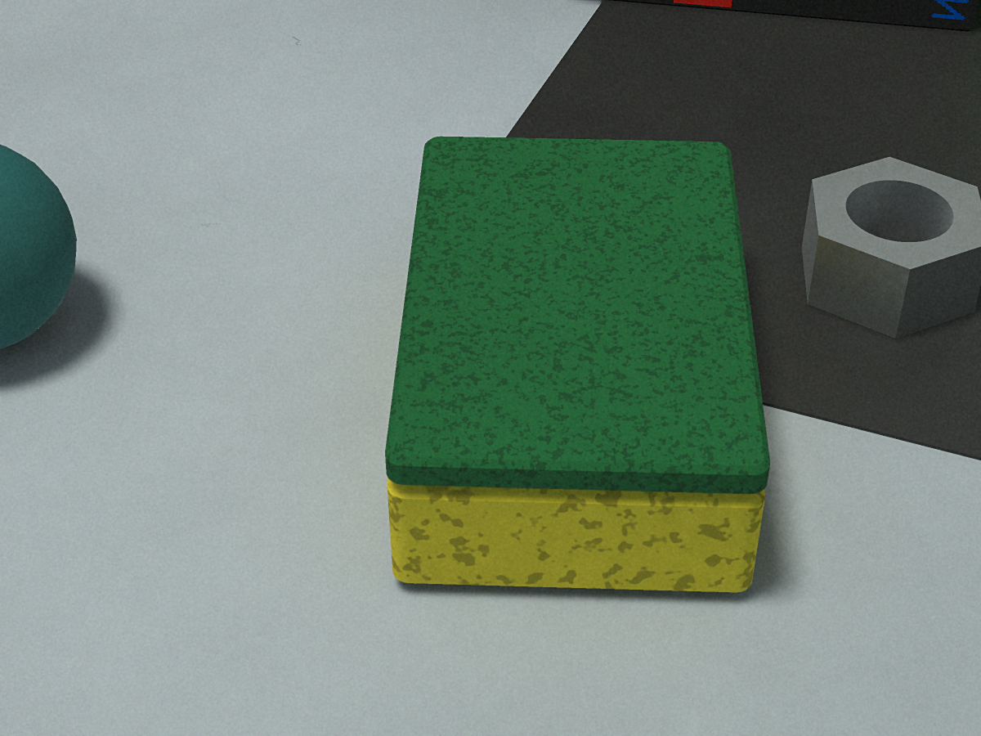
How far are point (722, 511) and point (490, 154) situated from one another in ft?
0.300

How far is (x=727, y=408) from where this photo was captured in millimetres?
251

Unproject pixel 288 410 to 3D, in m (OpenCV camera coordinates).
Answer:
(-0.037, 0.008, 0.296)

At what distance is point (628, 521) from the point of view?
0.249 m

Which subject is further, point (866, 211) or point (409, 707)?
point (866, 211)

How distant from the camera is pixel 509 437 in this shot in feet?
0.809

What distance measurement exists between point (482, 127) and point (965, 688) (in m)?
0.174

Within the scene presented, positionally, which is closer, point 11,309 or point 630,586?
point 630,586

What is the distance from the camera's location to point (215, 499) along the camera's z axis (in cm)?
27.9

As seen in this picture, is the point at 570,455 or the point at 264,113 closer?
the point at 570,455

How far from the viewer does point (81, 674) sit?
0.822 feet

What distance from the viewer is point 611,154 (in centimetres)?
30.4

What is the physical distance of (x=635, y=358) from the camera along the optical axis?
0.853ft

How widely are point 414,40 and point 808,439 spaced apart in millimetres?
160

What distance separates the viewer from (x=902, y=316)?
0.305 meters

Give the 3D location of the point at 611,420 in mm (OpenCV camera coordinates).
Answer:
(19, 8, 249)

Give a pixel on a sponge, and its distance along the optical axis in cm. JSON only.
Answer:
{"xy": [576, 370], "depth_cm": 25.8}

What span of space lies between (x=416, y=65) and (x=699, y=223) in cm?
12.2
